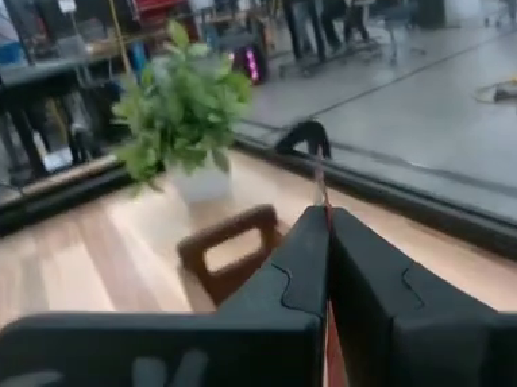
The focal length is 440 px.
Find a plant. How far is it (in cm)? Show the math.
Location: (181, 105)
Opposite edges: (136, 182), (225, 58)
Apparent span = √((225 − 136)² + (182 − 58)²) = 153 px
Real span ≈ 16.1 cm
Depth = focal length × real span ÷ apparent span = 440 × 16.1 ÷ 153 = 46.3 cm
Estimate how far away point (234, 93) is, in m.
0.461
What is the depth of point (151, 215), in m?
0.484
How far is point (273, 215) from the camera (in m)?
0.300
